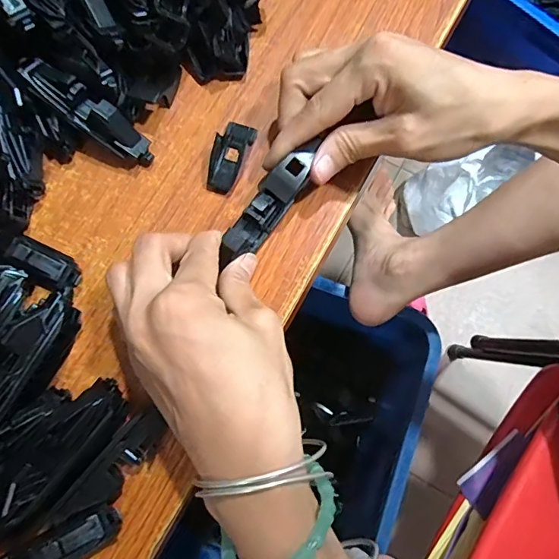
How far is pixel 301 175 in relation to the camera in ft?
0.790

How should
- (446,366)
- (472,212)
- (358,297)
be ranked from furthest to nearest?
(446,366) → (358,297) → (472,212)

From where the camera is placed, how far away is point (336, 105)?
0.728 feet

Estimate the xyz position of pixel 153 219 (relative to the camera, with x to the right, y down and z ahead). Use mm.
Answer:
(-72, -35, 261)

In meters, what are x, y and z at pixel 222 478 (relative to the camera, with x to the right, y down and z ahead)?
(-0.022, 0.077, 0.176)

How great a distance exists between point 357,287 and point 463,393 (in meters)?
0.432

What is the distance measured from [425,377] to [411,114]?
373 millimetres

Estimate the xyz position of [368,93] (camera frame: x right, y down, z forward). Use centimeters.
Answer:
(4.3, -8.9, 21.8)

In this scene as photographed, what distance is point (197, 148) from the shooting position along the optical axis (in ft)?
0.883

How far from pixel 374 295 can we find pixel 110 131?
0.326 meters

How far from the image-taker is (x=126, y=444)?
0.223 m

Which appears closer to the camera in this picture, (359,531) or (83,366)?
(83,366)

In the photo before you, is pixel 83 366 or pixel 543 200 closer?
pixel 83 366

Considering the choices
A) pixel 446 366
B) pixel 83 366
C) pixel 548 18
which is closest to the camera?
pixel 83 366

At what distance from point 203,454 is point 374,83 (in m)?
0.180

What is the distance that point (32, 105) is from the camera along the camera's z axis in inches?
9.90

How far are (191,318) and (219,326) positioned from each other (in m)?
0.011

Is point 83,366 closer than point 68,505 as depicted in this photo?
No

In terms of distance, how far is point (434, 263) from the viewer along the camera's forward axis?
0.449 meters

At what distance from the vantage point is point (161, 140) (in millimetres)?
272

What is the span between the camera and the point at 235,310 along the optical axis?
0.209 metres

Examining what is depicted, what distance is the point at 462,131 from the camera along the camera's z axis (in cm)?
21.6

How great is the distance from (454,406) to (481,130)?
0.695 metres
